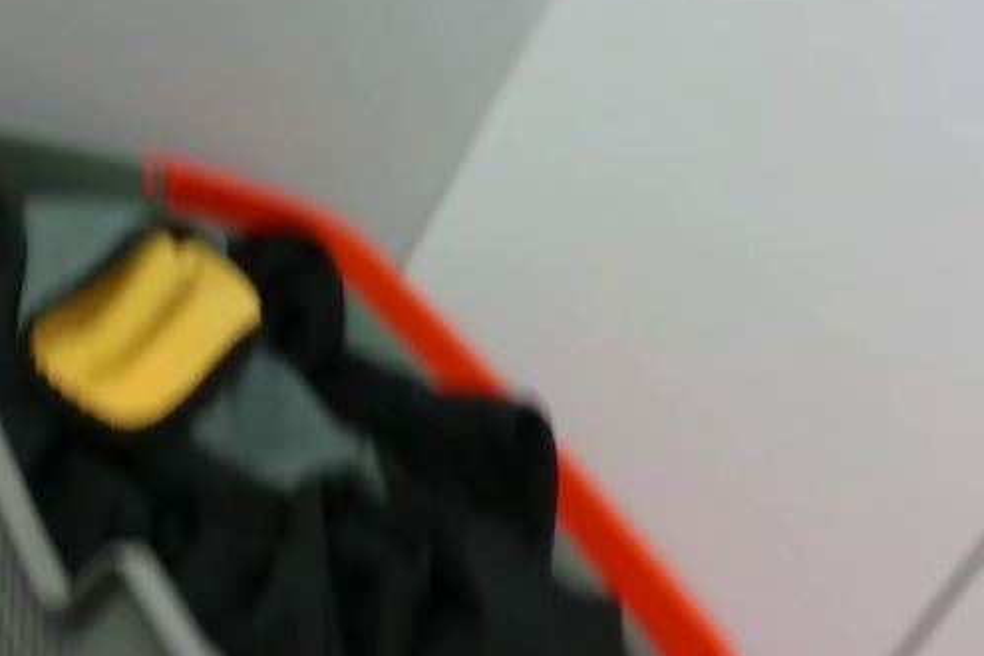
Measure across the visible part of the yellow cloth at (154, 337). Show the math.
Actual span ≈ 6.1 cm
Opposite edges: (95, 278), (199, 382)
Apparent span = √((199 − 95)² + (382 − 278)²) = 147 px
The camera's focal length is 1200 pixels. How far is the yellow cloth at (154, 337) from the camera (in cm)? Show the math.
Depth = focal length × actual span ÷ apparent span = 1200 × 6.1 ÷ 147 = 49.8 cm
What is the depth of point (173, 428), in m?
0.481
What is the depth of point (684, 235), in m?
0.622
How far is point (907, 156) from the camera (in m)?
0.539
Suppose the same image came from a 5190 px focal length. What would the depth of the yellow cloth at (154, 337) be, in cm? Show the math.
Depth = focal length × actual span ÷ apparent span = 5190 × 6.1 ÷ 147 = 215.4 cm
